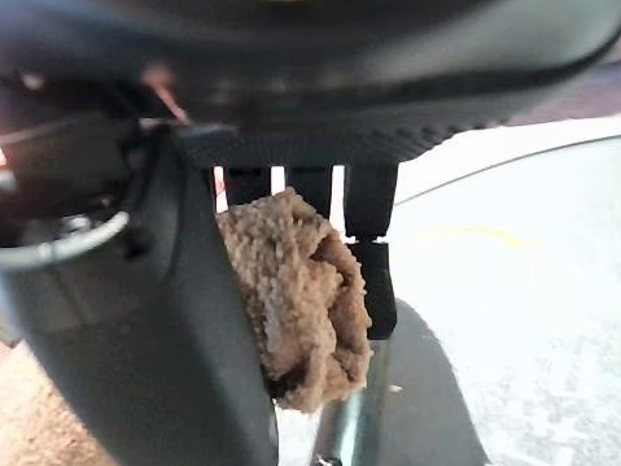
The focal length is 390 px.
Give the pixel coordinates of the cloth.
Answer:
(297,303)

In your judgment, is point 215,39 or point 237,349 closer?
point 215,39

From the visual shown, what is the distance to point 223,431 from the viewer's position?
0.072 metres

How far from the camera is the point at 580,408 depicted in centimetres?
14.6

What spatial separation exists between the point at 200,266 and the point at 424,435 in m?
0.154

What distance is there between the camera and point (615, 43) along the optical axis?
6.0 cm

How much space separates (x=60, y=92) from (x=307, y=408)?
8.0cm

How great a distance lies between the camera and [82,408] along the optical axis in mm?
62

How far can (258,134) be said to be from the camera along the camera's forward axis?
6.7 cm

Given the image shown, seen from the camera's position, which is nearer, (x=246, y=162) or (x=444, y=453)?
(x=246, y=162)

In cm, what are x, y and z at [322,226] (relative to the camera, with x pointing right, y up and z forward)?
(0.3, 0.2, 10.4)

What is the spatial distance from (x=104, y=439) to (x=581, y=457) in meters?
0.149

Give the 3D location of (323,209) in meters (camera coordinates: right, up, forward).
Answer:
(0.004, 0.008, 0.141)

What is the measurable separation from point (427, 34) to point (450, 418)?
167mm

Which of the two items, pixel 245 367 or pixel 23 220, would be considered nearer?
pixel 23 220

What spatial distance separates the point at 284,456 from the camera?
20.0 centimetres

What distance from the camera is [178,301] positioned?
2.27 inches

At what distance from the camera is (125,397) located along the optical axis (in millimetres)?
62
